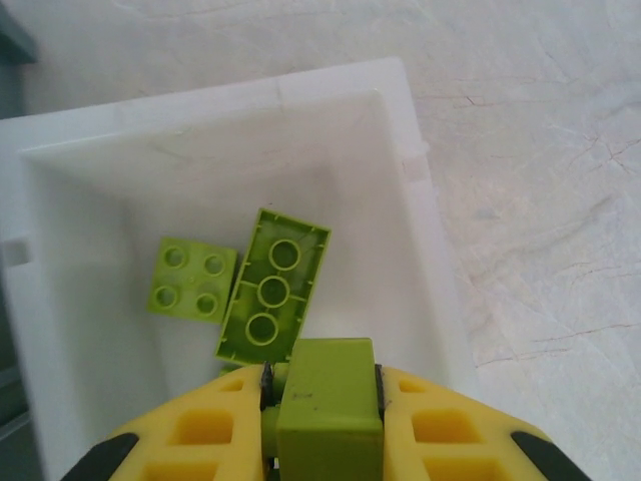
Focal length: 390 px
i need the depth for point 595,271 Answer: About 21 cm
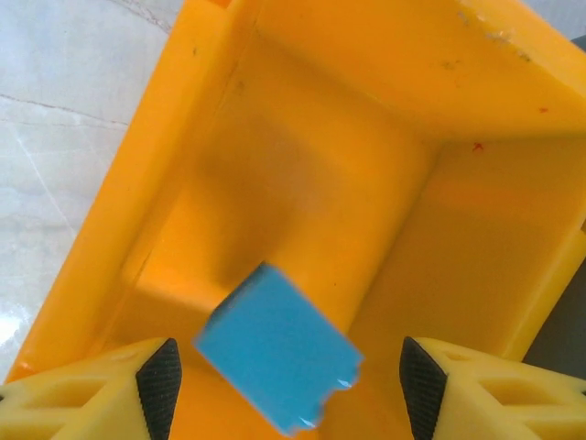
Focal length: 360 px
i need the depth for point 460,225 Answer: About 14 cm
